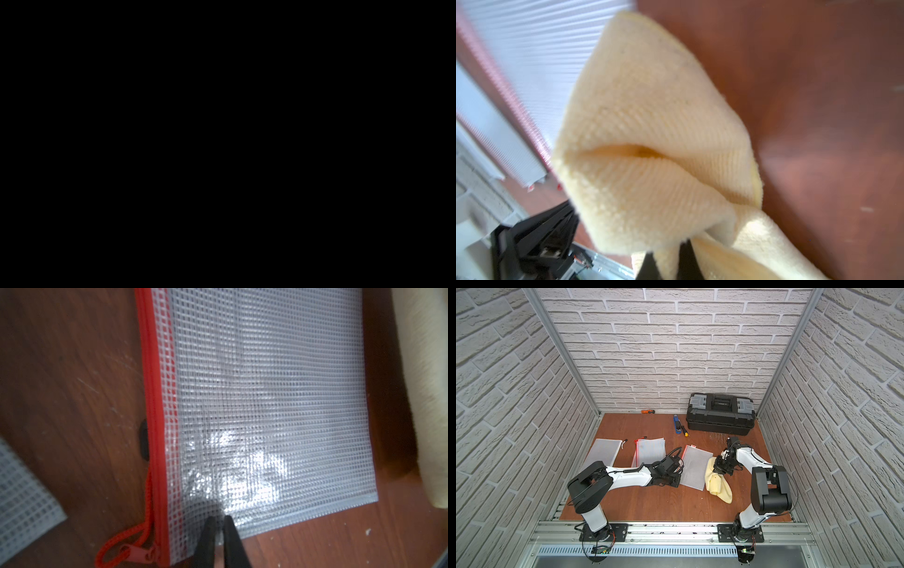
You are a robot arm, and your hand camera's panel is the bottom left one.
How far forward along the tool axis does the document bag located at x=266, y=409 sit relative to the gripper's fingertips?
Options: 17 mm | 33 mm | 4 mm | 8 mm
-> 33 mm
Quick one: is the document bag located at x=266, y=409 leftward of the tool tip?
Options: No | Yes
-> No
